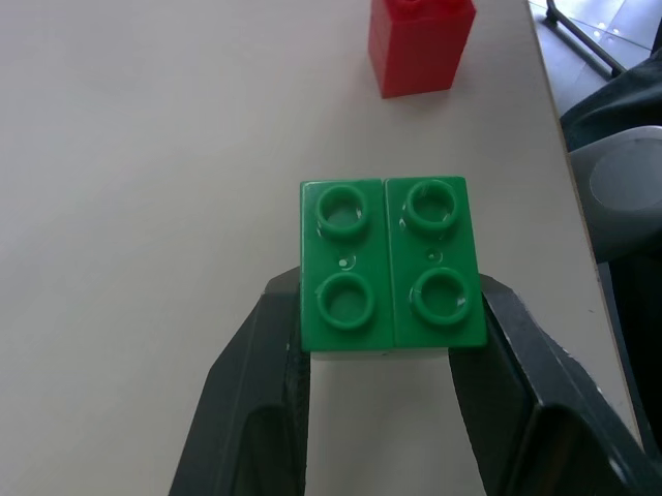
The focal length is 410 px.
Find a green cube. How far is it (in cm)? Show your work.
Location: (345, 278)
Edge pixels: (342, 180), (347, 351)
Span in the image = sqrt((347 - 342)^2 + (351 - 180)^2) = 171 px
Actual span ≈ 3.3 cm
Distance = focal length * actual span / span in the image = 410 * 3.3 / 171 = 7.9 cm
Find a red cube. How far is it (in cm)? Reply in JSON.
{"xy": [417, 41], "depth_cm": 14.5}
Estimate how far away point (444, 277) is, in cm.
7.4
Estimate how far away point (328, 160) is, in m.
0.157
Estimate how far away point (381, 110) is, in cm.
16.4
